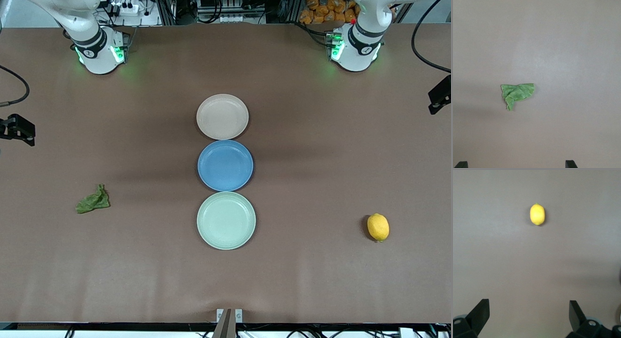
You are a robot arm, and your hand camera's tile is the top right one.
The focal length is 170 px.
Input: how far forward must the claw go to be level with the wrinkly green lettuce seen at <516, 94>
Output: Approx. 403mm.
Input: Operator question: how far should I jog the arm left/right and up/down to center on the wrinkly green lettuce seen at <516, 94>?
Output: You'd go 24mm to the left and 42mm up.
